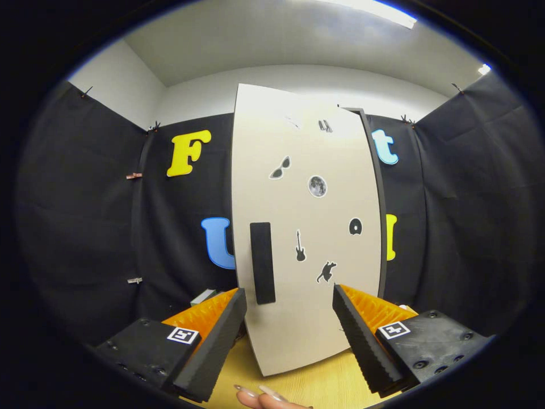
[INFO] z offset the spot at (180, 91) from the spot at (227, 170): 24.6 cm
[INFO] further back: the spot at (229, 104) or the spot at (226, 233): the spot at (229, 104)
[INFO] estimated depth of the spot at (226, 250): 84.5 cm
